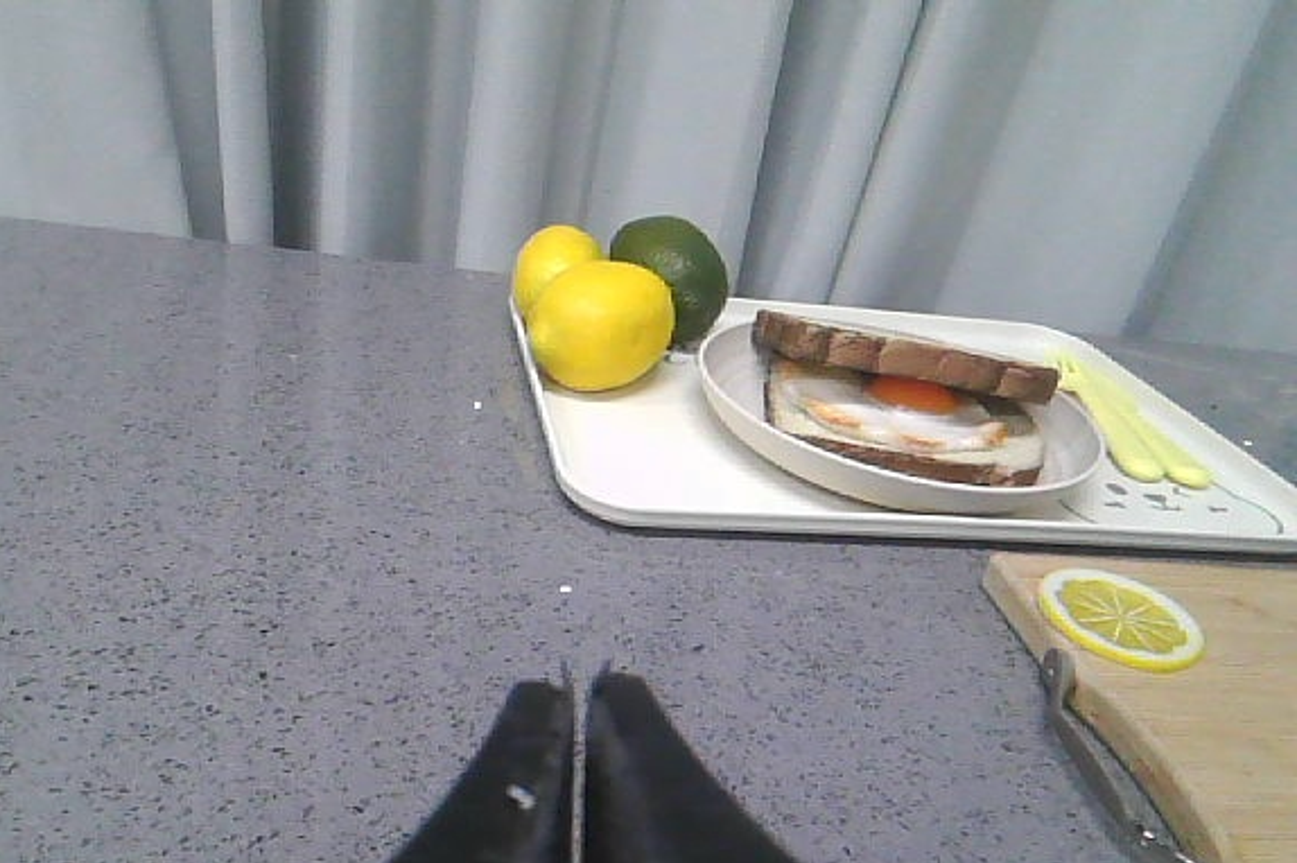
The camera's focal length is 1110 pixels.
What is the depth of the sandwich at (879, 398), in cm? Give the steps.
Physical size ≈ 13.4 cm
Opposite edges: (766, 376), (1039, 430)
Apparent size = √((1039 - 766)² + (430 - 376)²) = 278 px
Depth = focal length · physical size / apparent size = 1110 · 13.4 / 278 = 53.5 cm
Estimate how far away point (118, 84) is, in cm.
63.6
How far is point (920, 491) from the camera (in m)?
0.471
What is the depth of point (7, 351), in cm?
51.5
